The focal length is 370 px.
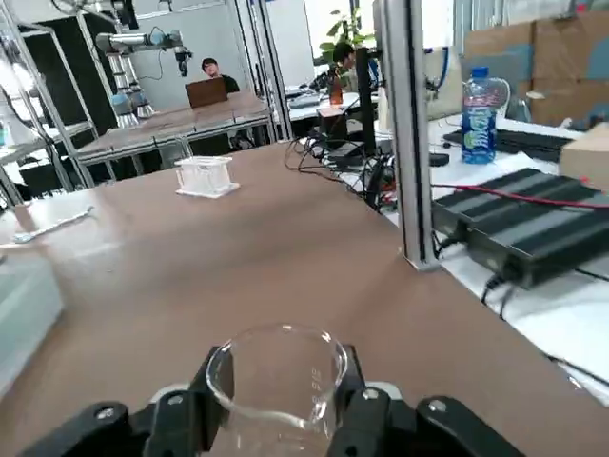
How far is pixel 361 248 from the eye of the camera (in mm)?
689

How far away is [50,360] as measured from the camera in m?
0.556

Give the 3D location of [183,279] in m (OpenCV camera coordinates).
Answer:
(-0.235, 0.095, 0.703)

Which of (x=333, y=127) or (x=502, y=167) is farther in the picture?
(x=333, y=127)

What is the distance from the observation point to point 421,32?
0.476 meters

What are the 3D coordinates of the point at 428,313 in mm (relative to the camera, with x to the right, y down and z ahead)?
(166, 114, 498)

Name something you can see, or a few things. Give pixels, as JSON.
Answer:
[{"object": "clasped glass beaker", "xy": [276, 376]}]

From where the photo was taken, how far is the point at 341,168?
3.790ft

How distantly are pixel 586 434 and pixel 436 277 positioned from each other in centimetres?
26.9

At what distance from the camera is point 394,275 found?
1.942 ft

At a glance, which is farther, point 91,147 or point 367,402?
point 91,147

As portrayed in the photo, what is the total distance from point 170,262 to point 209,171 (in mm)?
413

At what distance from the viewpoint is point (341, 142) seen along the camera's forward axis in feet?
4.178

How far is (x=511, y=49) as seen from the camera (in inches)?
138.66

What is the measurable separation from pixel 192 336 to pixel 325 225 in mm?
376

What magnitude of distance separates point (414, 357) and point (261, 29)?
56.87 inches

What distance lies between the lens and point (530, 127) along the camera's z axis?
3.873ft

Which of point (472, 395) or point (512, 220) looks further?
point (512, 220)
